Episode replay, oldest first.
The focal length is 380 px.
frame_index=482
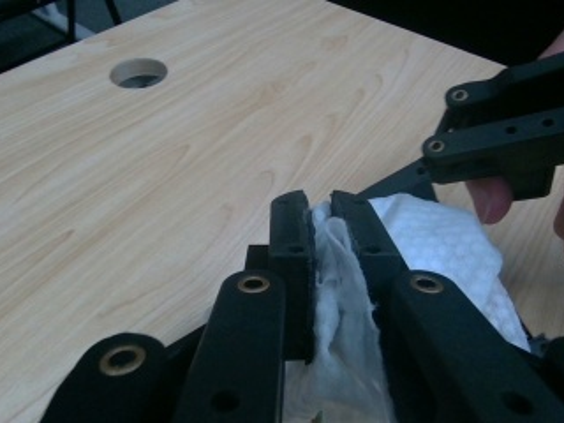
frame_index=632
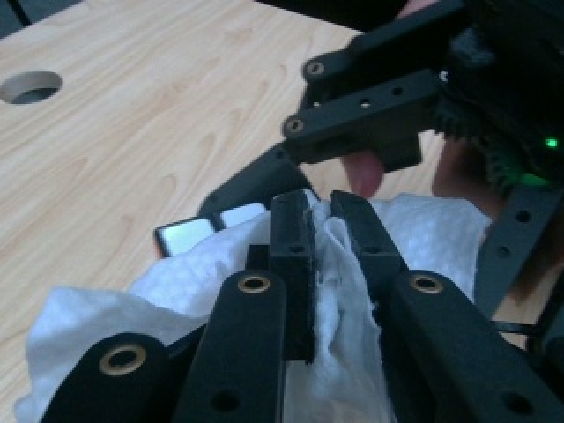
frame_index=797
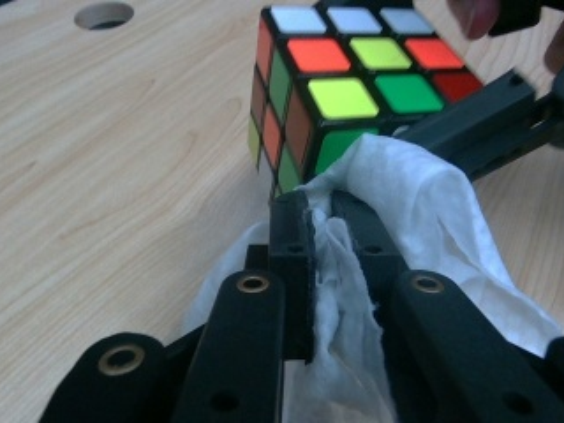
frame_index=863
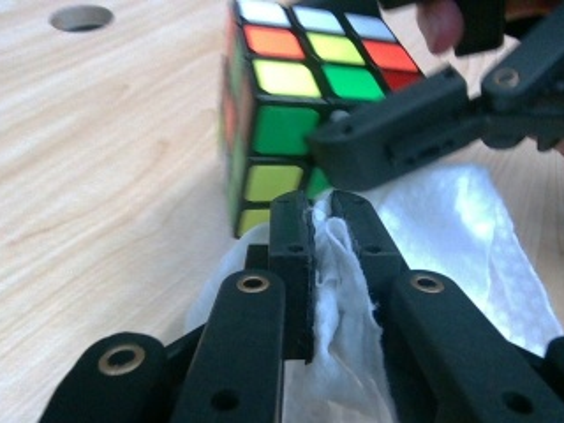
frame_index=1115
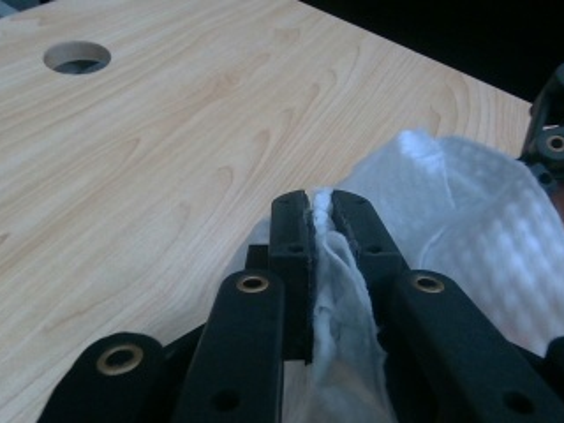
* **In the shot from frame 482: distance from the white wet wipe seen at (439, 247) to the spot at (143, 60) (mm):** 343
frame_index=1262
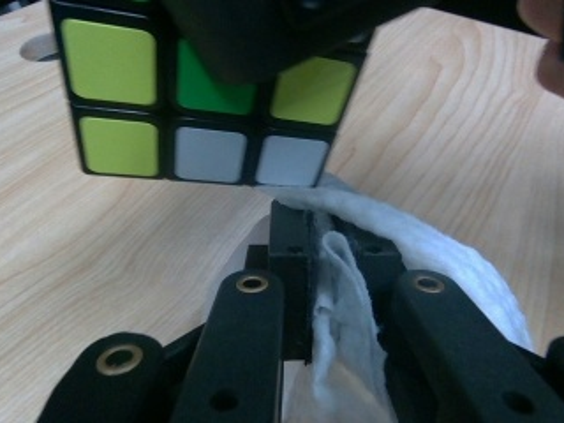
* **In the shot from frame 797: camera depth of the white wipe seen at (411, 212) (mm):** 93
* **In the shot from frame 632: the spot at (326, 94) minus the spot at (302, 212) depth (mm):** 59
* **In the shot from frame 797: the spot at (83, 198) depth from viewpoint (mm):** 210
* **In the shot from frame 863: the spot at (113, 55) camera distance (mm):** 289
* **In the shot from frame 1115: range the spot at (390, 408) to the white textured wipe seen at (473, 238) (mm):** 49
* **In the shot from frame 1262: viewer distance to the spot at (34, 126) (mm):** 243
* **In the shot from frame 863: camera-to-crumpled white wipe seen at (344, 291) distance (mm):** 80
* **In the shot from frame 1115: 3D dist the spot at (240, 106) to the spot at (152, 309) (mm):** 176
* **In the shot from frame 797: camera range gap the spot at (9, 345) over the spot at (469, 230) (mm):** 69
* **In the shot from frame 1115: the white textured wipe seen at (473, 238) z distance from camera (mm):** 97
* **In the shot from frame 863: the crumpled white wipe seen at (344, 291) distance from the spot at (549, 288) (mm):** 165
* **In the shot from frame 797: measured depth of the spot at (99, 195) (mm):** 211
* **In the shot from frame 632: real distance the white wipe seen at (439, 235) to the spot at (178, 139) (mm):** 232
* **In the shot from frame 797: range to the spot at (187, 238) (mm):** 195
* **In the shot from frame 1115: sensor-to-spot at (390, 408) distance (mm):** 71
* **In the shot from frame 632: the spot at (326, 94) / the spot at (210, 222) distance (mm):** 70
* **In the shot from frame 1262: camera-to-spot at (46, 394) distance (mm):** 142
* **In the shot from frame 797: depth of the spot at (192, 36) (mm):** 310
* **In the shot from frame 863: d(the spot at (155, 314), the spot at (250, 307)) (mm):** 114
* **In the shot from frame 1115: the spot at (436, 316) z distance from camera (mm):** 63
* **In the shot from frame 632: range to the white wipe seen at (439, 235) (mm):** 95
